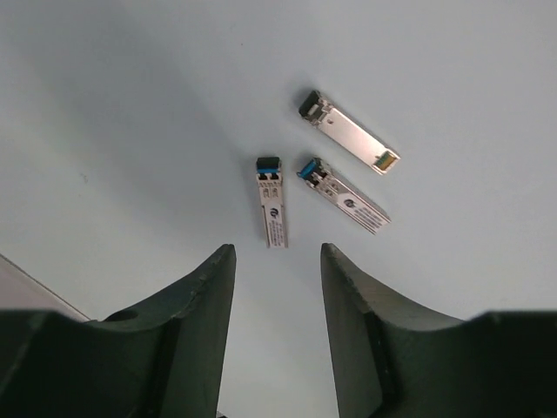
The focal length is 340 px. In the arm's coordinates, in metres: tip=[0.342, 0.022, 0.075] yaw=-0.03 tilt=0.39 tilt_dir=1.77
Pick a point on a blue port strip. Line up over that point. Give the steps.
Blue port strip: at (306, 170)
Spot straight below the gripper: (286, 201)
Gap right in the image ≈ 0.010 m
Gap up in the image ≈ 0.020 m
Image right, in the arm's axes = (cos(yaw), sin(yaw)) = (cos(-0.03), sin(-0.03)) = (1.000, -0.030)
Image up, in the arm's axes = (-sin(yaw), cos(yaw)) = (0.030, 1.000)
Move = gap right * image right + gap up * image up = 0.010 * (1.000, -0.030) + 0.020 * (0.030, 1.000) = (0.011, 0.020) m
Target = tip + move = (0.342, 0.022) + (0.011, 0.020) = (0.353, 0.042) m
Length of the move = sqrt(0.011^2 + 0.020^2) = 0.023 m
Already lined up (within 0.02 m)? 0.023 >= 0.02, so no
